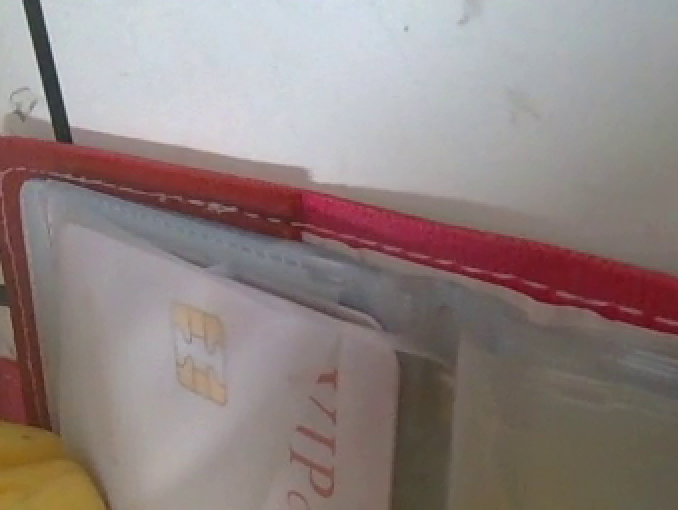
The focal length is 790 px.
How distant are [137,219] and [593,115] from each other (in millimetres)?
57

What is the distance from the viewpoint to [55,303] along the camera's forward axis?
0.11 meters

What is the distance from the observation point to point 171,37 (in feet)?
0.30

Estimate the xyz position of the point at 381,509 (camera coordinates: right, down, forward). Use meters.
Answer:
(0.004, 0.026, 0.078)

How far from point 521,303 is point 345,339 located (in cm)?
1.7

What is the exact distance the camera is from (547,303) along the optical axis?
0.07 meters

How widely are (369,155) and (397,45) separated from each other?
0.01m

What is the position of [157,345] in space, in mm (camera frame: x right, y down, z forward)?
(-22, 11, 97)

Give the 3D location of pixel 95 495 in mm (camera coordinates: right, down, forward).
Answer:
(-37, 36, 114)

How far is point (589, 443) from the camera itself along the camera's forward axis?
0.07 m

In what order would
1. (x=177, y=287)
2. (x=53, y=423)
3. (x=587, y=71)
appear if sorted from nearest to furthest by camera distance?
1. (x=587, y=71)
2. (x=177, y=287)
3. (x=53, y=423)

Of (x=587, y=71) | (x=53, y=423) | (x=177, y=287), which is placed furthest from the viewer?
(x=53, y=423)

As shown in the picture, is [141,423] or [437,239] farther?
[141,423]

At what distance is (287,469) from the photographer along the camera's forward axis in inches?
3.37

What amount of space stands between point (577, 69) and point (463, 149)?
12mm

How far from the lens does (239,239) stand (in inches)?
3.47

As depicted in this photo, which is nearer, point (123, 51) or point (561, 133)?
point (561, 133)

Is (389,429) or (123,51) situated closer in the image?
(389,429)

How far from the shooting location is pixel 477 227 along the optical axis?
0.07m

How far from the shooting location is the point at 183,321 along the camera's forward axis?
0.302ft

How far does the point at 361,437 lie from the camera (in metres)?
0.08
